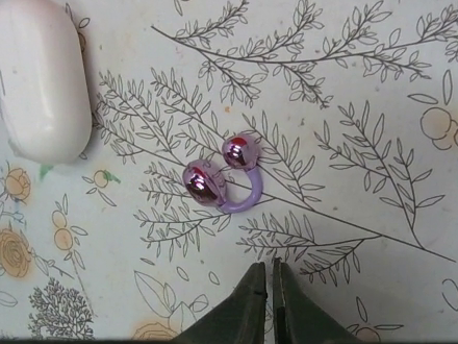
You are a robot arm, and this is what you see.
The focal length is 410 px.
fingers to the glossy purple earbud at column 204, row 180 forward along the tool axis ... 2 cm
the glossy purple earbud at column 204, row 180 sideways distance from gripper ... 2 cm left
